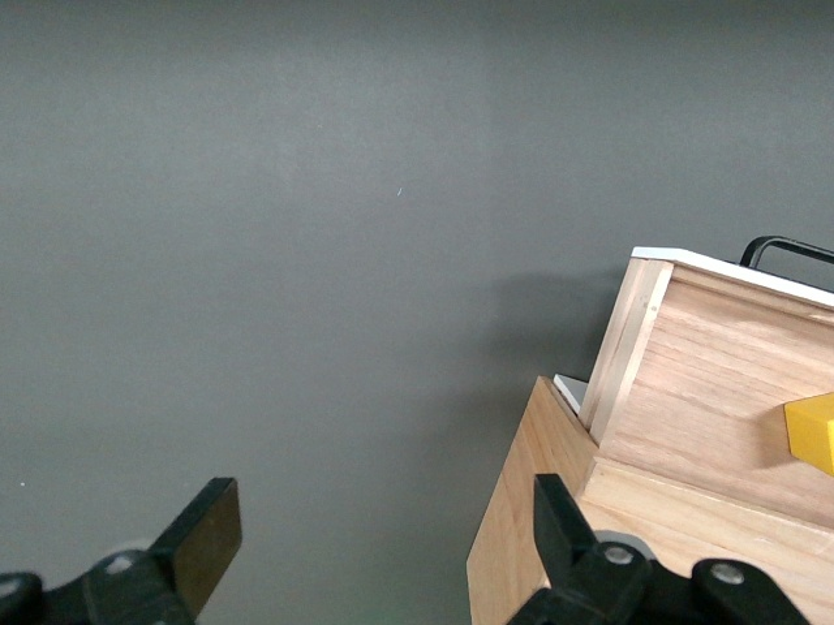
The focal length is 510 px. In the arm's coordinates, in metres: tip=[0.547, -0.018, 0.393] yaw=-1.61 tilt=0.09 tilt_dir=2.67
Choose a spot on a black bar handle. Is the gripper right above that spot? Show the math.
Black bar handle: at (757, 246)
Where the gripper would land: (425, 312)
Gap right in the image: about 0.263 m
Gap up in the image: about 0.071 m
Image right, in the arm's axes = (cos(yaw), sin(yaw)) = (cos(-1.61), sin(-1.61)) = (-0.039, -0.999)
Image up, in the arm's axes = (-sin(yaw), cos(yaw)) = (0.999, -0.039)
Move = gap right * image right + gap up * image up = 0.263 * (-0.039, -0.999) + 0.071 * (0.999, -0.039) = (0.061, -0.266) m
New position = tip + move = (0.547, -0.018) + (0.061, -0.266) = (0.608, -0.284) m
Distance to move = sqrt(0.061^2 + (-0.266)^2) = 0.273 m
Lined up (within 0.02 m)? 0.273 >= 0.02, so no
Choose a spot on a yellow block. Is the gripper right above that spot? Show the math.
Yellow block: at (809, 417)
Where the gripper would land: (425, 312)
Gap right in the image: about 0.317 m
Gap up in the image: about -0.069 m
Image right, in the arm's axes = (cos(yaw), sin(yaw)) = (cos(-1.61), sin(-1.61)) = (-0.039, -0.999)
Image up, in the arm's axes = (-sin(yaw), cos(yaw)) = (0.999, -0.039)
Move = gap right * image right + gap up * image up = 0.317 * (-0.039, -0.999) + (-0.069) * (0.999, -0.039) = (-0.081, -0.314) m
New position = tip + move = (0.547, -0.018) + (-0.081, -0.314) = (0.466, -0.332) m
Distance to move = sqrt((-0.081)^2 + (-0.314)^2) = 0.324 m
Lined up (within 0.02 m)? 0.324 >= 0.02, so no
